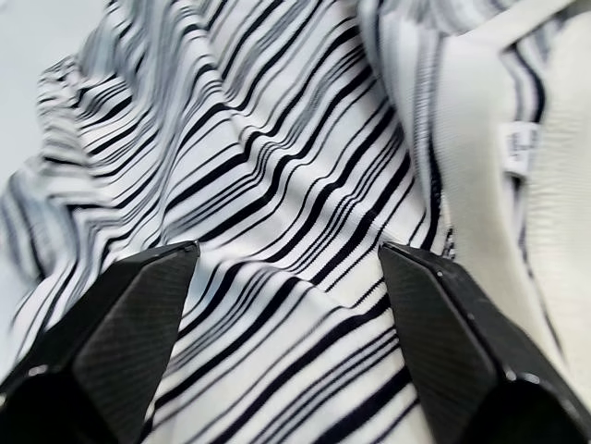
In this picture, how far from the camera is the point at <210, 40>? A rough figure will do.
The depth is 15 cm.
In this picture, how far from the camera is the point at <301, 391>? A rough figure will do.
The depth is 8 cm.
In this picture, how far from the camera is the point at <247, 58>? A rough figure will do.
The depth is 14 cm.
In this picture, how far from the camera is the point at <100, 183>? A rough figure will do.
The depth is 15 cm.
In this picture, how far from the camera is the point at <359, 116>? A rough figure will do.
The depth is 12 cm.
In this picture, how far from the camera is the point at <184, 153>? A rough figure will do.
The depth is 13 cm.
